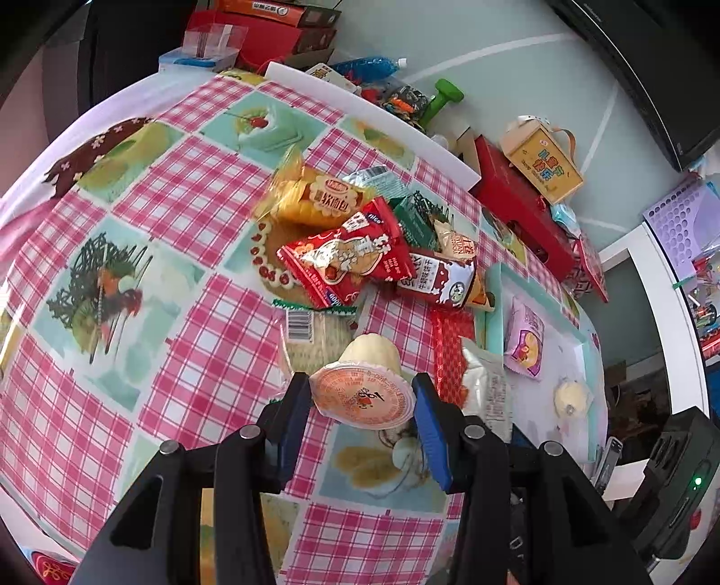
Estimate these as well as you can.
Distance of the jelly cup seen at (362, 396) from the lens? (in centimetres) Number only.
11.5
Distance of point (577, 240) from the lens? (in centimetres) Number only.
55.0
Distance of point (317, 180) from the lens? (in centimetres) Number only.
19.3
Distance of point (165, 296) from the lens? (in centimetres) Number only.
16.0
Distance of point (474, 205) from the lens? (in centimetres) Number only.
38.8
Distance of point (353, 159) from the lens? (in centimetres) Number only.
29.8
